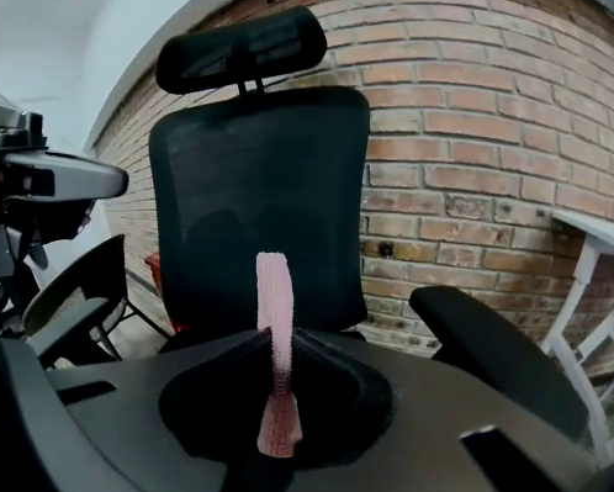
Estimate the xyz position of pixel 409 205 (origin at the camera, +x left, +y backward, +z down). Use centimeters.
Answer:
(-25.2, -42.6, -9.5)

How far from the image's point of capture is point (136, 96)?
62.0cm

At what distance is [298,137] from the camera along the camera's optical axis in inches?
14.54

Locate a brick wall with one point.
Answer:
(476, 102)

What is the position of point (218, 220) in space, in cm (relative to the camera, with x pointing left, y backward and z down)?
(19.4, -38.0, -5.7)

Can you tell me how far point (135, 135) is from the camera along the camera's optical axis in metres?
0.719

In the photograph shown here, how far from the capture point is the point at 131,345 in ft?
2.378

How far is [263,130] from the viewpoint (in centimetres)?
37.0

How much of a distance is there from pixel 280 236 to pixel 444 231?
15.60 inches

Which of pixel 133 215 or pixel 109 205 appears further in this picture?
pixel 109 205

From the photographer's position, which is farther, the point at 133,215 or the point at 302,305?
the point at 133,215

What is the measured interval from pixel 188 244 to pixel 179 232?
0.126 ft

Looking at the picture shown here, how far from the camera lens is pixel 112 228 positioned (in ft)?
4.324

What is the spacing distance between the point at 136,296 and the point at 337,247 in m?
1.706

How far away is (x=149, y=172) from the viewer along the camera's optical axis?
753mm

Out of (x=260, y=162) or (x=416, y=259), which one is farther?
(x=416, y=259)

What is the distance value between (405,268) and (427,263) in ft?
0.194

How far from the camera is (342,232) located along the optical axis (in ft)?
1.237
